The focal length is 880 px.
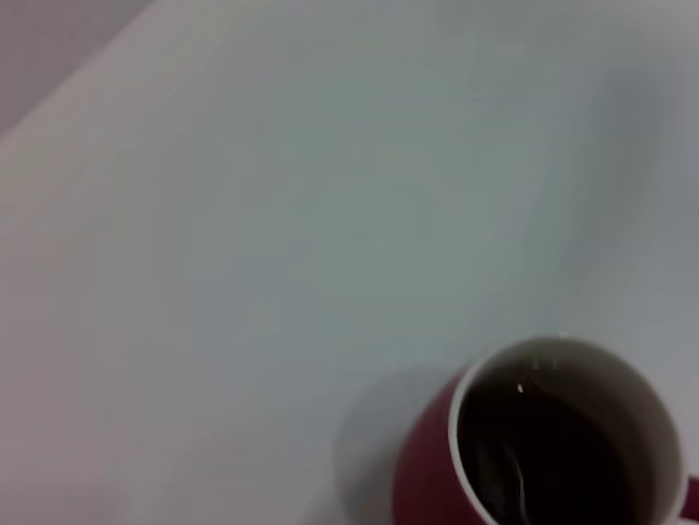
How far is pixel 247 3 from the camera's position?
0.489m

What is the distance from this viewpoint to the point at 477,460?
0.343 meters

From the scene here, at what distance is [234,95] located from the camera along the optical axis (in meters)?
0.453

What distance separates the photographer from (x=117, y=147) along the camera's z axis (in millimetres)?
426

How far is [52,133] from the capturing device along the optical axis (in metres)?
0.426

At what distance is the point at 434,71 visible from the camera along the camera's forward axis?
0.479 meters

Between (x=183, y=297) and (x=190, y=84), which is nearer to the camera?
(x=183, y=297)

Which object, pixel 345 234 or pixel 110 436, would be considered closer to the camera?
pixel 110 436

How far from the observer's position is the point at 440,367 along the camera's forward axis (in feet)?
1.264

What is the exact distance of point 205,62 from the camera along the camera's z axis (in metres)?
0.462

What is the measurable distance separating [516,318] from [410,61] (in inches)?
6.44

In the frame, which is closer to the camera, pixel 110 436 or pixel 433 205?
pixel 110 436

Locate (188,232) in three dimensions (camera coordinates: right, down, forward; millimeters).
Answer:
(-74, -14, 406)

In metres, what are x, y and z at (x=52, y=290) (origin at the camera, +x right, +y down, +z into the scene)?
(-0.127, 0.012, 0.383)

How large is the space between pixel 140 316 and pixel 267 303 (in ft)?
0.178

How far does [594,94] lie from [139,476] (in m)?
0.312

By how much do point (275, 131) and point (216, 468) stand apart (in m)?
0.174
